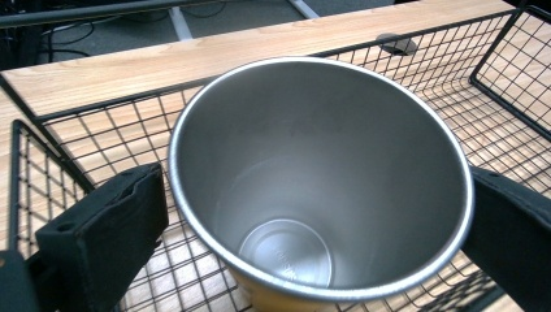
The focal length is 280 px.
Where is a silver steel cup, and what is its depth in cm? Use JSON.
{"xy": [322, 185], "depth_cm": 13.7}
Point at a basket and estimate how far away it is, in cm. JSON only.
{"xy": [471, 64], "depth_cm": 31.8}
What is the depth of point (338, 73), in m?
0.108
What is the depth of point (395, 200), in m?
0.106
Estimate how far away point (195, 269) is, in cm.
16.5
